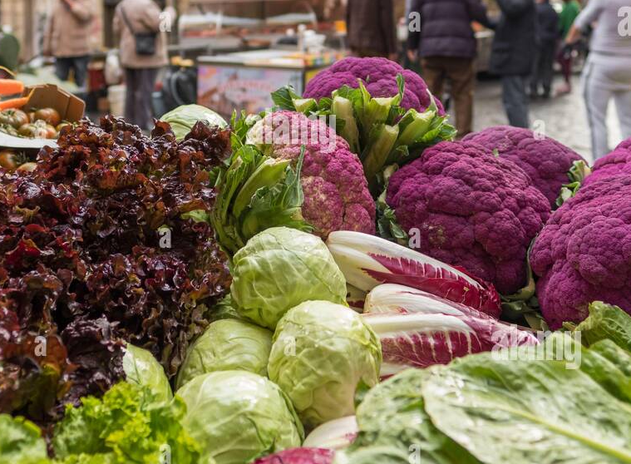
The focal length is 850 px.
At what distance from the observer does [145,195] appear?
7.12ft

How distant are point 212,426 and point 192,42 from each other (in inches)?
380

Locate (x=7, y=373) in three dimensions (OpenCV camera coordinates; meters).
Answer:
(-0.55, 0.25, 1.51)

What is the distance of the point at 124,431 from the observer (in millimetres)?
1459

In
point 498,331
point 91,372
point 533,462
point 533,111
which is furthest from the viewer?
point 533,111

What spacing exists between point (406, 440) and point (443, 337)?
2.38 ft

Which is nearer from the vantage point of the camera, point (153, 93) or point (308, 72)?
point (308, 72)

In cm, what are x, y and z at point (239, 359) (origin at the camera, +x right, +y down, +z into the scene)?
(-18, 30, 203)

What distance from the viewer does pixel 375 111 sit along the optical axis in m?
2.80

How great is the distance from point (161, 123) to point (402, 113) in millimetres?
826

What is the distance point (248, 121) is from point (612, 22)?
18.8 feet

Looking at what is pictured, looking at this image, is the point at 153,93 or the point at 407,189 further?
the point at 153,93

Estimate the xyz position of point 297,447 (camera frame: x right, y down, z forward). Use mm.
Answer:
(-38, 434, 1749)

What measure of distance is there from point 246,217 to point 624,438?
4.35 feet

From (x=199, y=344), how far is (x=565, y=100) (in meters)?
14.1

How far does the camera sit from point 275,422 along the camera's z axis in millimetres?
1781

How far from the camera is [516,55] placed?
9.53 m

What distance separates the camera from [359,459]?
138 centimetres

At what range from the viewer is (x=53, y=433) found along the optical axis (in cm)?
155

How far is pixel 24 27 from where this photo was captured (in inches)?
1008

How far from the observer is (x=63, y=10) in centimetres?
1141

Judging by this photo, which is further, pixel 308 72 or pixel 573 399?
pixel 308 72

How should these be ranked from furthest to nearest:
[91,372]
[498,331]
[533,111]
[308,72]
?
[533,111] > [308,72] > [498,331] > [91,372]
